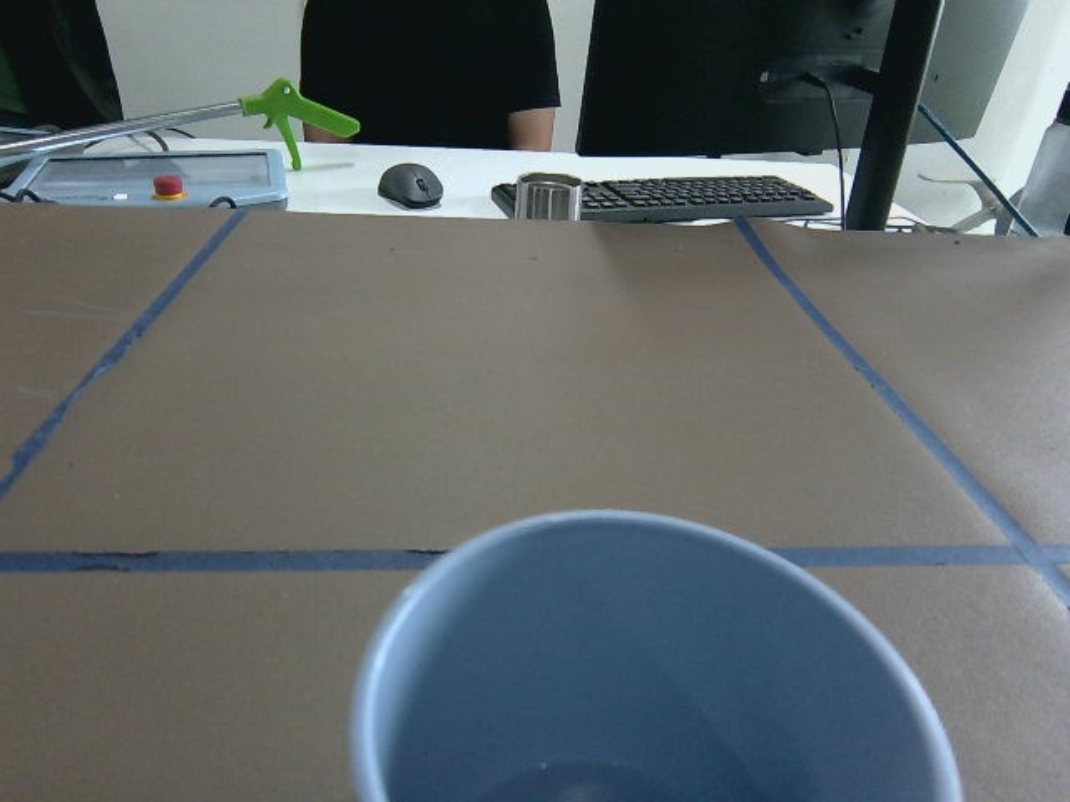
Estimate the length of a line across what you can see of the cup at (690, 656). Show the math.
Real size ≈ 7.9 cm
Opposite edges: (365, 656), (898, 656)
Size in pixels = 898 − 365 = 533 px
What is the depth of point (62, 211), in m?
0.582
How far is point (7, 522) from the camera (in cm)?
28.3
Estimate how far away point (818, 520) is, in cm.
31.1
